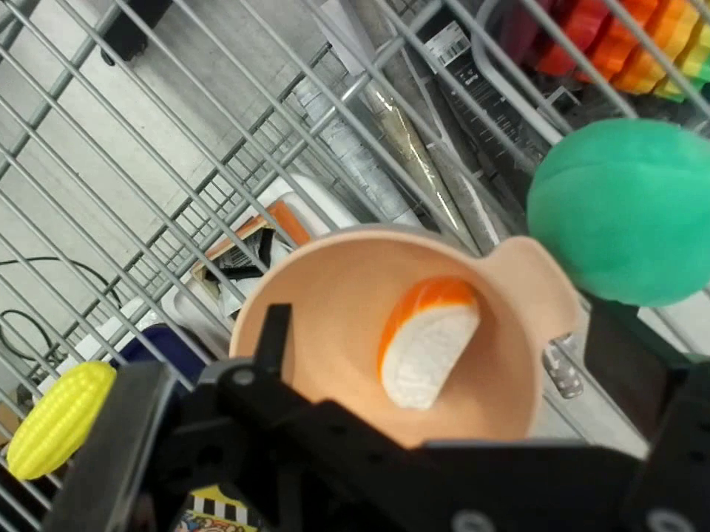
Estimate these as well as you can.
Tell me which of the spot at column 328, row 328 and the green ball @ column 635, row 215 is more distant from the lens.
The spot at column 328, row 328.
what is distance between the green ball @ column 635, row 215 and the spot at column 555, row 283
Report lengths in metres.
0.032 metres.
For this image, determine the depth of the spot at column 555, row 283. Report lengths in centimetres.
18.3 centimetres.
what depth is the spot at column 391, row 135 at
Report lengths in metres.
0.740 metres.
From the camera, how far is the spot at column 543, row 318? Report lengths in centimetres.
18.7 centimetres.
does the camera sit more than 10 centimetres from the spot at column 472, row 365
Yes.
